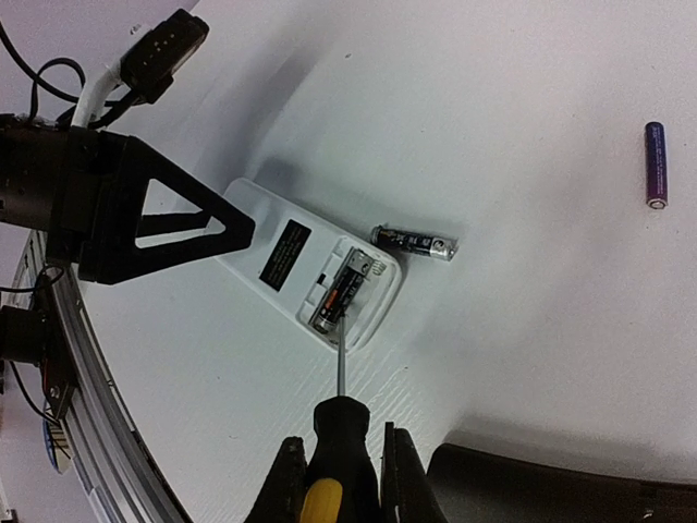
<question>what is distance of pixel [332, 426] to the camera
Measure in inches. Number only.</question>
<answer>3.7</answer>
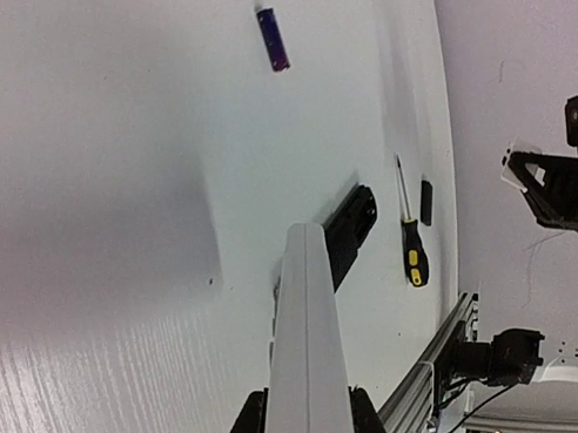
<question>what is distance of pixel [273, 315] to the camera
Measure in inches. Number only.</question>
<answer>9.8</answer>
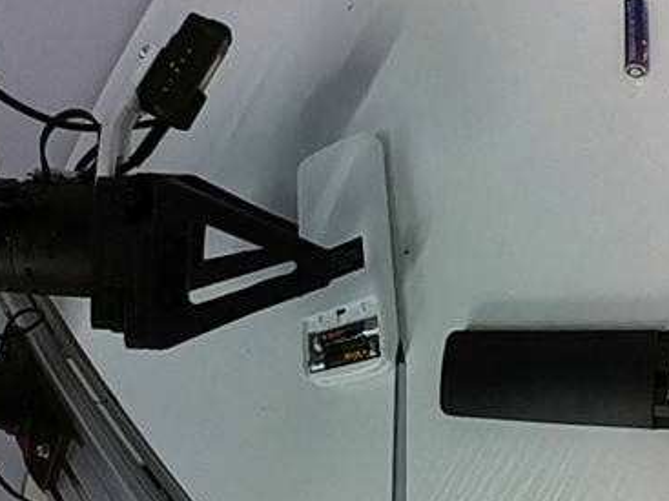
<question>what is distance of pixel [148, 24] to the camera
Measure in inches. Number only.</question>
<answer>25.0</answer>
